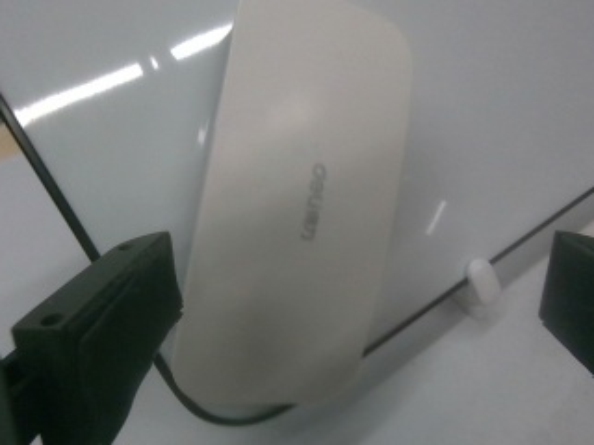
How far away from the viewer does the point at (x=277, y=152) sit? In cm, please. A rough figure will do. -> 13cm
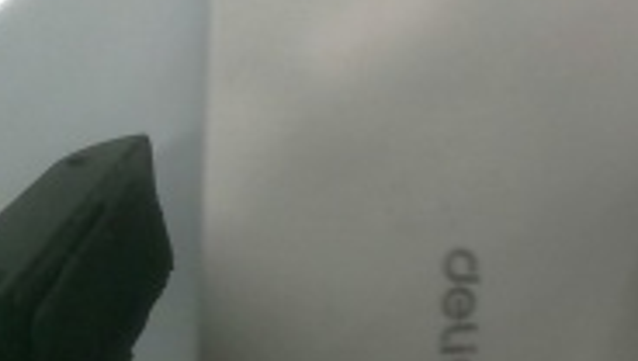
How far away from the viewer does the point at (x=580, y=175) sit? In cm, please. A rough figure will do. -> 12cm
